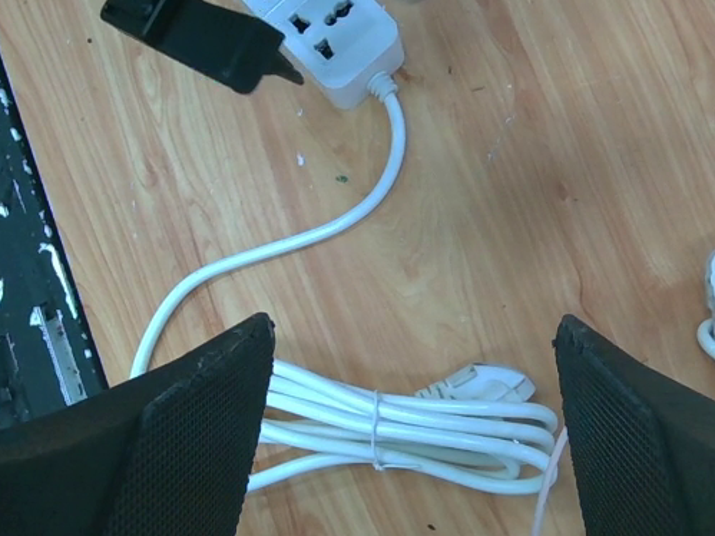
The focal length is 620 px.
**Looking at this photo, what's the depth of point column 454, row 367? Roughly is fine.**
13 inches

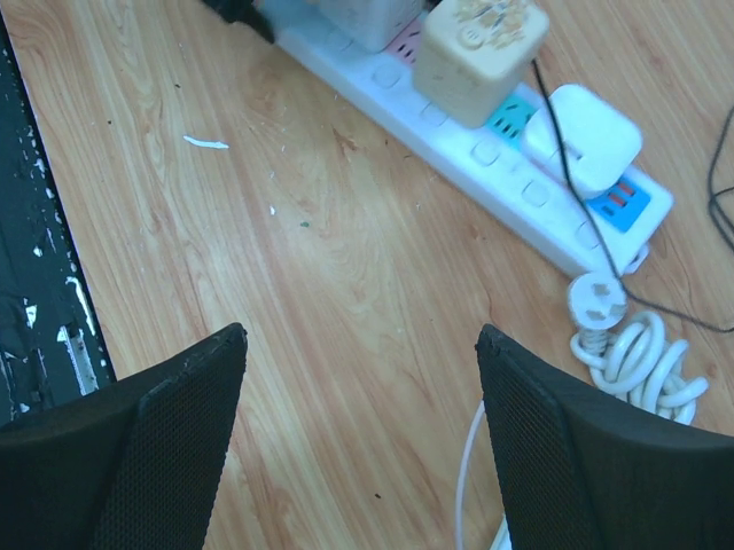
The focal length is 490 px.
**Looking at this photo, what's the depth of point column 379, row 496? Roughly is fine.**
12 inches

